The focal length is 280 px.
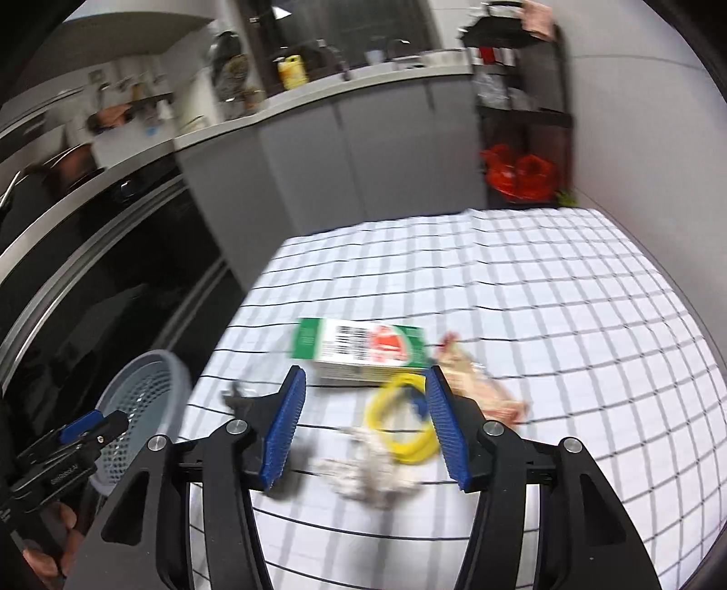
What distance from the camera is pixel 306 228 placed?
4.109 ft

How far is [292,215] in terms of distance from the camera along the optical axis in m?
1.212

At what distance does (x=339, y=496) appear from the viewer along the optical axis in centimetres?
19.0

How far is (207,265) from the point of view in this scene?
72.2 cm

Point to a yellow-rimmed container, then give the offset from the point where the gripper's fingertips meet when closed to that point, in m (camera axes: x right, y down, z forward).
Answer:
(404, 422), offset (0.033, 0.062, 0.101)

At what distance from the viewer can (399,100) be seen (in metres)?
0.808

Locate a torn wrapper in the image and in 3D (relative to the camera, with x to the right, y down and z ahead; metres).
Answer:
(481, 386), at (0.094, 0.062, 0.207)

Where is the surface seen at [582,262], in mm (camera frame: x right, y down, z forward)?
(316, -69, 311)

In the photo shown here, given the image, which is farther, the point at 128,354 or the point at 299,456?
the point at 128,354

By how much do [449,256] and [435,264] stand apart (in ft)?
0.092

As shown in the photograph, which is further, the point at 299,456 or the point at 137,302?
the point at 137,302

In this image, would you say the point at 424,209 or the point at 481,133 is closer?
the point at 481,133

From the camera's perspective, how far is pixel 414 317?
32.1 cm

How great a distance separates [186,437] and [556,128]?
3.502 ft

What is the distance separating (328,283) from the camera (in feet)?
1.365

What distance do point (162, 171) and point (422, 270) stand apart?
0.705 m

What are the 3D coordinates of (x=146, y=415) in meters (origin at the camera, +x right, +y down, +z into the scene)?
(-0.427, 0.206, 0.393)

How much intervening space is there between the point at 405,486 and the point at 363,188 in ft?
3.646

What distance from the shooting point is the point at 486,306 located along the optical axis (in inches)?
11.90
